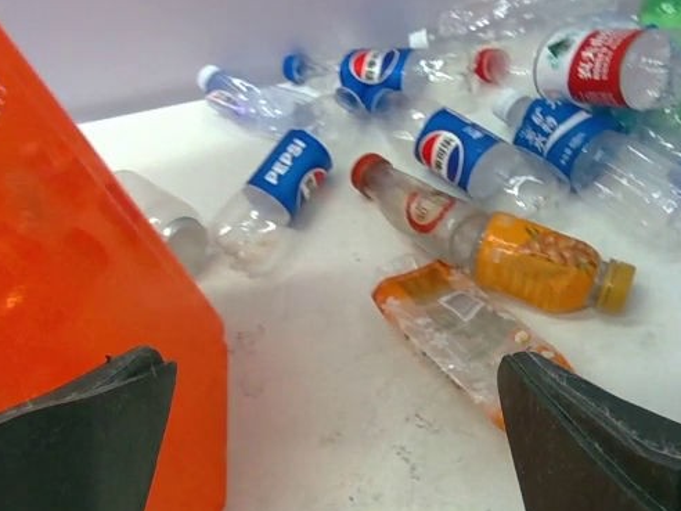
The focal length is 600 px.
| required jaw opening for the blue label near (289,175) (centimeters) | 5.6 |
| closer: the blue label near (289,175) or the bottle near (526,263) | bottle |
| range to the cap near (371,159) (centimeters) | 57.2 |
